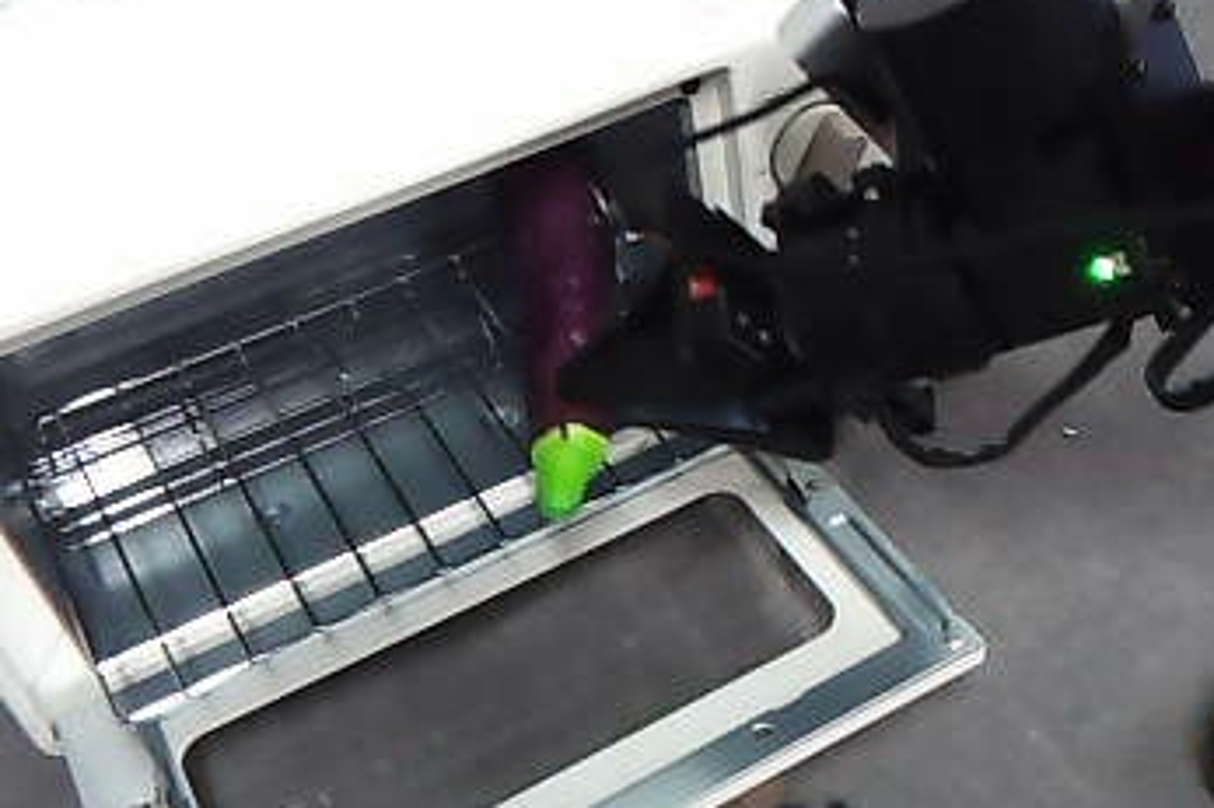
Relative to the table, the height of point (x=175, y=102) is 0.205 m.
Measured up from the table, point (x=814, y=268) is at 0.182 m.
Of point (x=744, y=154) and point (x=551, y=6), point (x=744, y=154) is lower.
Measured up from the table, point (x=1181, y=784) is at 0.000 m.
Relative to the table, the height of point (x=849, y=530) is 0.042 m.
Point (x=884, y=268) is 0.192 m above the table.
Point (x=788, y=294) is 0.171 m above the table.
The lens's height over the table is 0.492 m.
